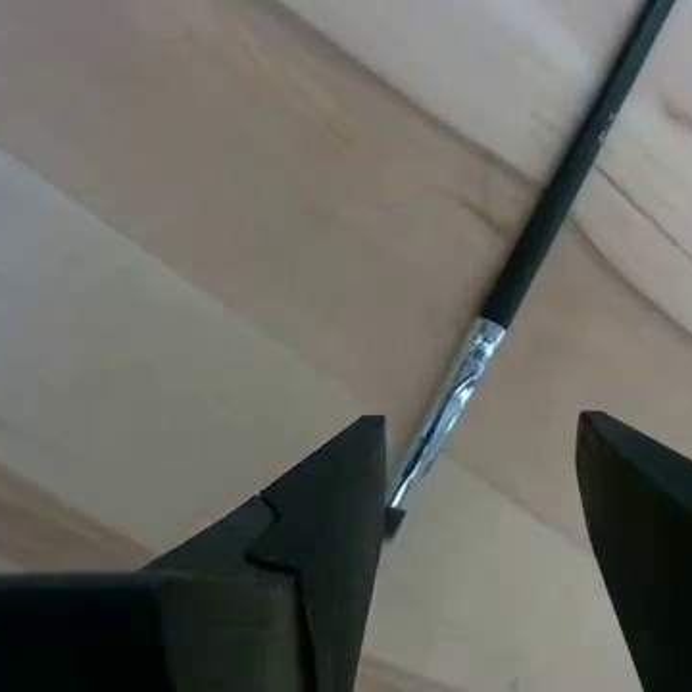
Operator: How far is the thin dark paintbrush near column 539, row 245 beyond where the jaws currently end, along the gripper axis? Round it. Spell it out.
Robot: Four centimetres
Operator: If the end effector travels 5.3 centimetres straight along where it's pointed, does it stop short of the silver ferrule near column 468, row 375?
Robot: Nope
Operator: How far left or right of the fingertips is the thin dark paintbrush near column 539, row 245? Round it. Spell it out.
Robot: Right one centimetre
